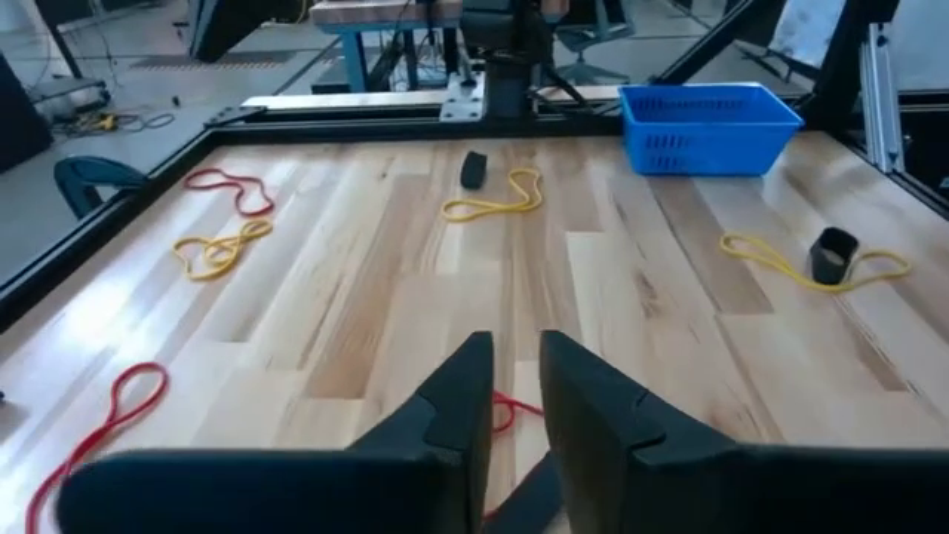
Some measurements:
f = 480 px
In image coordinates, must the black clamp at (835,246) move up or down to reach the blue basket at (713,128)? up
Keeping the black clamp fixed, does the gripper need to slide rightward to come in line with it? Yes
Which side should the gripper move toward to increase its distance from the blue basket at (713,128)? left
